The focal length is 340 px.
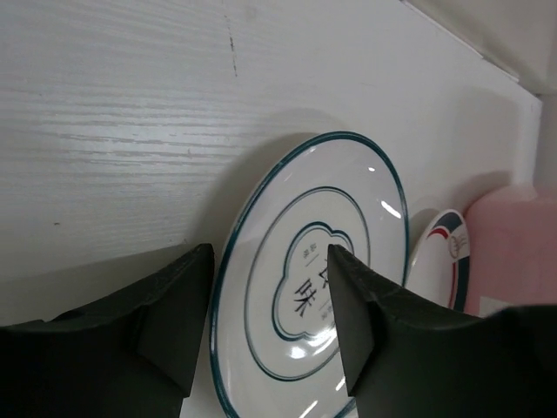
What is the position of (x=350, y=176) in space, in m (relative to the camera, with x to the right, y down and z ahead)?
(0.042, -0.023, 0.205)

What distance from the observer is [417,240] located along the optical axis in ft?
1.012

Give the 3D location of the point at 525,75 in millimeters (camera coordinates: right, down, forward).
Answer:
(387, -219, 534)

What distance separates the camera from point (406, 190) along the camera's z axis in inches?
11.14

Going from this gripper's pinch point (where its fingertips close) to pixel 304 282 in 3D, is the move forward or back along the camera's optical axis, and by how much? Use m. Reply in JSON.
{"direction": "forward", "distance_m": 0.043}

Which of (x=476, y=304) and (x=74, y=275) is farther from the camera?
(x=476, y=304)

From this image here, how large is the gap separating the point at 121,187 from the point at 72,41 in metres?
0.047

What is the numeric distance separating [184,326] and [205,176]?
0.062 metres

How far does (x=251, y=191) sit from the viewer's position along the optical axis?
159 millimetres

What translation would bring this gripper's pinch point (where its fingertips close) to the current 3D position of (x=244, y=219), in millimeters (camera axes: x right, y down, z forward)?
(-10, -14, 4)

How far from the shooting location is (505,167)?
52.5 cm

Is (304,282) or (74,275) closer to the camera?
(74,275)

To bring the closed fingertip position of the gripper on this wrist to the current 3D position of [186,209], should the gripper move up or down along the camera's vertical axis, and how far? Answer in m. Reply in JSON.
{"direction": "up", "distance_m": 0.018}

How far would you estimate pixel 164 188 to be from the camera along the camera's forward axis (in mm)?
130

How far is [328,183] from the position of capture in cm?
19.2

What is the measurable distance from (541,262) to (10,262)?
0.416m

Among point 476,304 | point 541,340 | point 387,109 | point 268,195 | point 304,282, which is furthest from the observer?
point 476,304

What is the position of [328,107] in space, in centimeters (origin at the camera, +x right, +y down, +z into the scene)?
(2.7, -6.1, 19.5)

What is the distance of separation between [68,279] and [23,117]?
5.1 centimetres

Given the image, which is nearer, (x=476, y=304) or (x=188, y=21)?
(x=188, y=21)

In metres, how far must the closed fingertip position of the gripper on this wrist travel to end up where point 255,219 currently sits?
0.017

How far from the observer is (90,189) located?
4.40 inches

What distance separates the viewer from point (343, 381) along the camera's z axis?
235mm

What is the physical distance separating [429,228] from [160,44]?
9.90 inches

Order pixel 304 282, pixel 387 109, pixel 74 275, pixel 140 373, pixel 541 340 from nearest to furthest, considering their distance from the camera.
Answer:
pixel 541 340, pixel 140 373, pixel 74 275, pixel 304 282, pixel 387 109

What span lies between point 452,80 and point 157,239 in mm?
324

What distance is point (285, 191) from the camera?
169 mm
